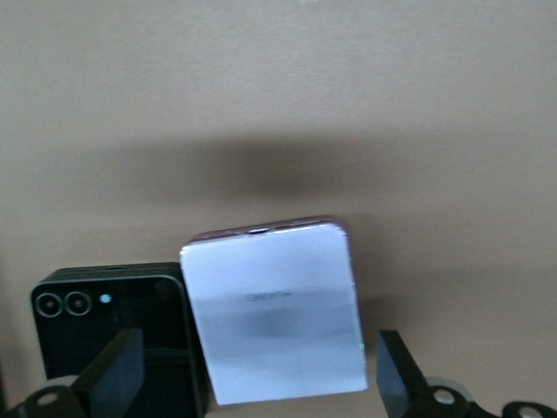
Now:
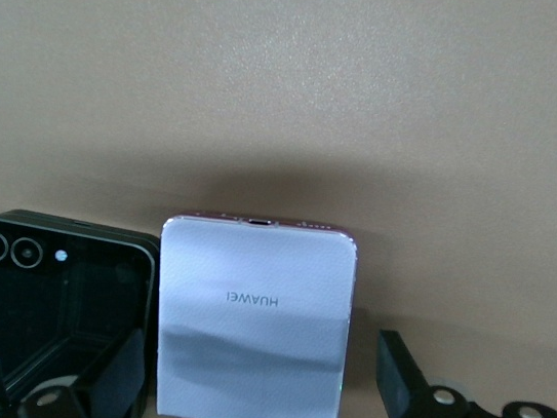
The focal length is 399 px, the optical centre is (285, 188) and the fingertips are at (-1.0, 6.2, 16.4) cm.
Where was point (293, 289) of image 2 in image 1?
[300, 280]
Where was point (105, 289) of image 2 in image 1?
[148, 316]
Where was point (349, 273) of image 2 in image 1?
[343, 255]
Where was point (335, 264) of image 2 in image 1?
[329, 250]
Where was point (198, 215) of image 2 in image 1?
[207, 238]
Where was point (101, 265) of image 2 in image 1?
[139, 298]
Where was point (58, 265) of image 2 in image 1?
[106, 306]
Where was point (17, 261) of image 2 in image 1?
[72, 311]
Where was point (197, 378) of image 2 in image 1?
[242, 369]
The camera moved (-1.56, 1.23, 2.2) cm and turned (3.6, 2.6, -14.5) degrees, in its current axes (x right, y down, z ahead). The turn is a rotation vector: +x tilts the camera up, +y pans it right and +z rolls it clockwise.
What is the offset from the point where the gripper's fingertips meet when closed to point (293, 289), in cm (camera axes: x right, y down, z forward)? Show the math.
Same point in image 1: (300, 280)
Lens distortion: small
With the camera's turn undone = (300, 280) rotated by (-3.6, -2.6, 14.5) degrees = (255, 305)
Parallax in x = 255 - 293 = -38 px
Pixels from centre = 255 - 285 = -30 px
Depth = (focal length * move right - pixels from centre * move ahead) / parallax = (399 * (-1.56) - (-30) * 2.2) / (-38) = (-622.44 - (-66)) / (-38) = -556.44 / (-38) = 14.6 cm
Right of the camera = (x - centre x) * depth / focal length = (293 - 285) * 14.6 / 399 = 0.3 cm
Down from the camera = (y - centre y) * depth / focal length = (289 - 188) * 14.6 / 399 = 3.7 cm
Offset = (right, down, depth) - fingertips = (0.3, 3.7, 14.6) - (-1.0, 6.2, 16.4) = (1.3, -2.5, -1.8) cm
Between the fingers? no
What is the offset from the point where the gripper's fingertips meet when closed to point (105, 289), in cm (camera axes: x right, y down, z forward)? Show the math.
Same point in image 1: (148, 316)
Lens distortion: small
With the camera's turn undone = (148, 316) rotated by (-3.6, -2.6, 14.5) degrees = (92, 304)
Parallax in y = 304 - 289 = 15 px
Pixels from centre = 304 - 188 = 116 px
Depth = (focal length * move down - pixels from centre * move ahead) / parallax = (399 * 1.23 - 116 * 2.2) / 15 = (490.77 - 255.2) / 15 = 235.57 / 15 = 15.7 cm
Right of the camera = (x - centre x) * depth / focal length = (105 - 285) * 15.7 / 399 = -7.1 cm
Down from the camera = (y - centre y) * depth / focal length = (289 - 188) * 15.7 / 399 = 4.0 cm
Offset = (right, down, depth) - fingertips = (-7.1, 4.0, 15.7) - (-1.0, 6.2, 16.4) = (-6.1, -2.2, -0.7) cm
Between the fingers? no
